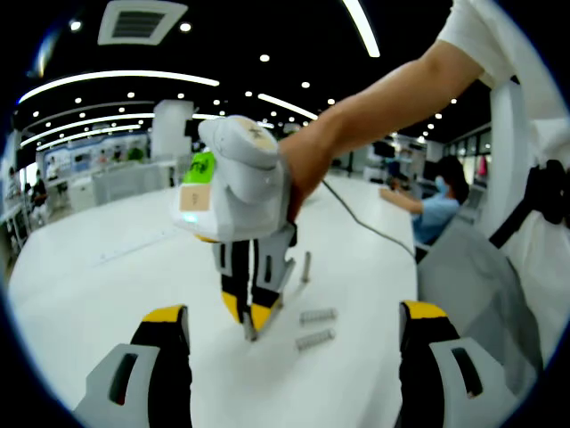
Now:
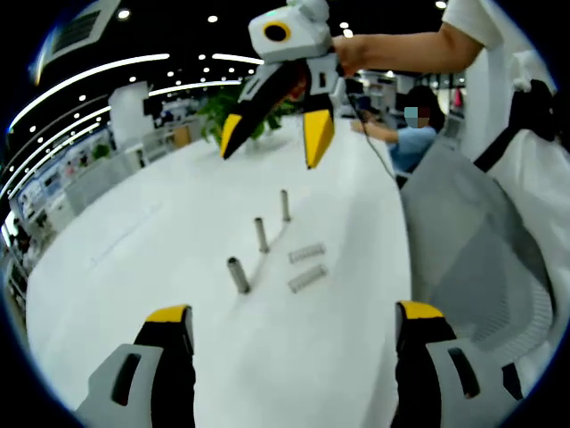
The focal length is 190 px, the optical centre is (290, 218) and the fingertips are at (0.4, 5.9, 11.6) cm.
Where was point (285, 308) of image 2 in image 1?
[288, 364]
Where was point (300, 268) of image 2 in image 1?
[309, 329]
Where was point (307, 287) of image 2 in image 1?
[313, 347]
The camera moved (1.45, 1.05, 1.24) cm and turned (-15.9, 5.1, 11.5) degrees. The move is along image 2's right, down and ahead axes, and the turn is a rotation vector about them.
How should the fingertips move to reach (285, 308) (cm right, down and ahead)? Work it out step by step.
Match in image 1: (288, 364)
Lens distortion: too large to triangulate
Estimated depth ≈ 20.2 cm
Right of the camera ≈ -0.6 cm
Down from the camera ≈ 10.4 cm
From the fingertips = (right, down, depth) - fingertips = (-0.6, 10.4, 20.2) - (0.4, 5.9, 11.6) = (-1.0, 4.5, 8.6) cm
Would the fingertips close on that exact spot? no
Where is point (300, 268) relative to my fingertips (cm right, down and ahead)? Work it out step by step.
Match in image 1: (309, 329)
Lens distortion: too large to triangulate
Estimated depth ≈ 24.8 cm
Right of the camera ≈ 1.3 cm
Down from the camera ≈ 6.8 cm
From the fingertips = (right, down, depth) - fingertips = (1.3, 6.8, 24.8) - (0.4, 5.9, 11.6) = (0.9, 0.9, 13.2) cm
Would the fingertips close on that exact spot? no
